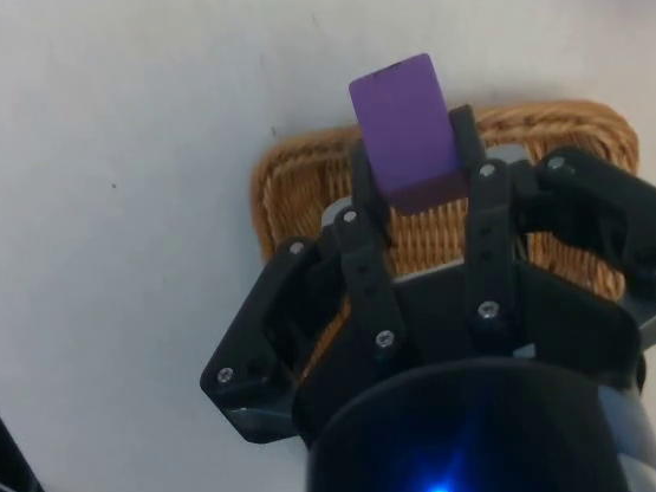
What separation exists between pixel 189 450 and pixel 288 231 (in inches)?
10.80

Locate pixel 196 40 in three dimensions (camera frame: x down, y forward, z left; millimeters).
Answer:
(-113, 401, 73)

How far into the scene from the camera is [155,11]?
396mm

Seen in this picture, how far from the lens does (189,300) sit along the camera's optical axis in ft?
1.644

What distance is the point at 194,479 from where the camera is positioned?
605 mm

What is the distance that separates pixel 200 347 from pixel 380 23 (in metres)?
0.265

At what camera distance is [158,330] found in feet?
1.704

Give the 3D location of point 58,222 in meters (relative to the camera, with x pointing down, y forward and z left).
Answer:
(-0.015, 0.478, 0.179)

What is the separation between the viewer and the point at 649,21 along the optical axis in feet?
1.216

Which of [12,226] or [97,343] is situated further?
[97,343]

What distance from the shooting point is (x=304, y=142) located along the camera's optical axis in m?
0.356

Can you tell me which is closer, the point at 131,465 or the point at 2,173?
the point at 2,173

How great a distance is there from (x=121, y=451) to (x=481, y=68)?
16.60 inches

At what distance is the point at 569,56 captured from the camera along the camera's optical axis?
0.384 m

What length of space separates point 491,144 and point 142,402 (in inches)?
13.90

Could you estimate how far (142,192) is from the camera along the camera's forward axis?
1.502 feet

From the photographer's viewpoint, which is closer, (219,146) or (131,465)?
(219,146)
